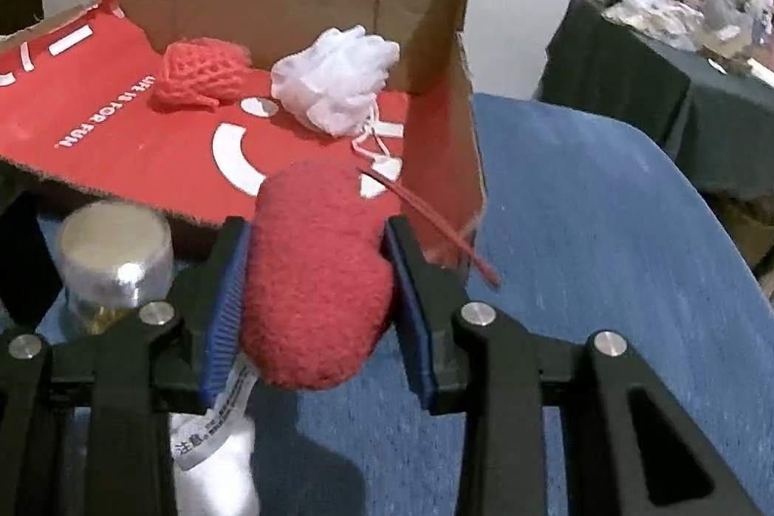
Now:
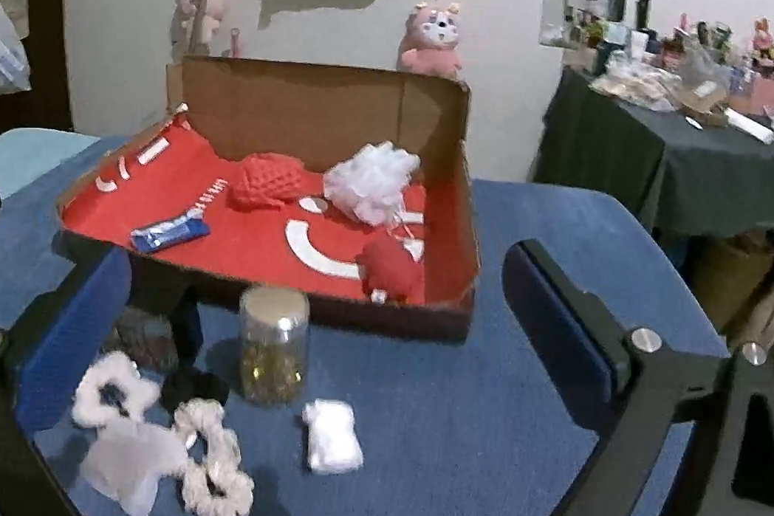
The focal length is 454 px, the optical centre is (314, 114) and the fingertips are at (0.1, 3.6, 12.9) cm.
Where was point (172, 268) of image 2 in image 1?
[29, 176]
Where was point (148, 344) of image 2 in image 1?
out of view
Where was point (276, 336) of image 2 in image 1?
[117, 293]
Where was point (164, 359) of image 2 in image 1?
out of view
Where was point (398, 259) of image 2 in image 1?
[358, 178]
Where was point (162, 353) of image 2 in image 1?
out of view
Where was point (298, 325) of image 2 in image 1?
[154, 274]
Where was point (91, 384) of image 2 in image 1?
out of view
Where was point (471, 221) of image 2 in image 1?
[471, 134]
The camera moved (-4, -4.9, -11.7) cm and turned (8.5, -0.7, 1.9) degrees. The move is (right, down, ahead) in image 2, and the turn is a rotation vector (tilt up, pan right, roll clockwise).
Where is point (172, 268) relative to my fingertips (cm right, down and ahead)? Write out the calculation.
Same point in image 1: (29, 176)
Lens distortion: too large to triangulate
Depth: about 32.2 cm
Right of the camera: about -10.9 cm
Down from the camera: about 11.8 cm
From the fingertips = (right, down, depth) - fingertips = (-10.9, 11.8, 32.2) - (0.1, 3.6, 12.9) = (-11.0, 8.2, 19.3) cm
Would closing now pinch that exact spot? no
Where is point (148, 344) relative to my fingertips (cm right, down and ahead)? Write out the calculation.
Same point in image 1: out of view, so can't triangulate
Depth: about 25.2 cm
Right of the camera: about -10.7 cm
Down from the camera: about 14.8 cm
From the fingertips = (right, down, depth) - fingertips = (-10.7, 14.8, 25.2) - (0.1, 3.6, 12.9) = (-10.8, 11.2, 12.3) cm
Would closing now pinch that exact spot? no
